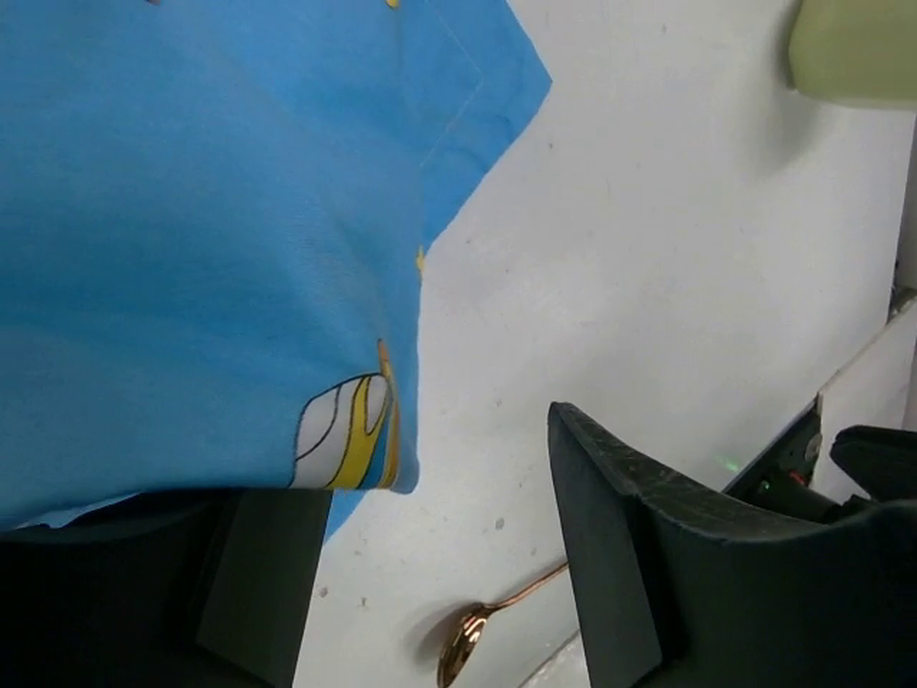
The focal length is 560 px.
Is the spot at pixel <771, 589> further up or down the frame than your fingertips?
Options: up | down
down

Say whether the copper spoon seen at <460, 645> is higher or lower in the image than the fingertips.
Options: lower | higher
lower

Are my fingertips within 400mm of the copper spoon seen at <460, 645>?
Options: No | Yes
Yes

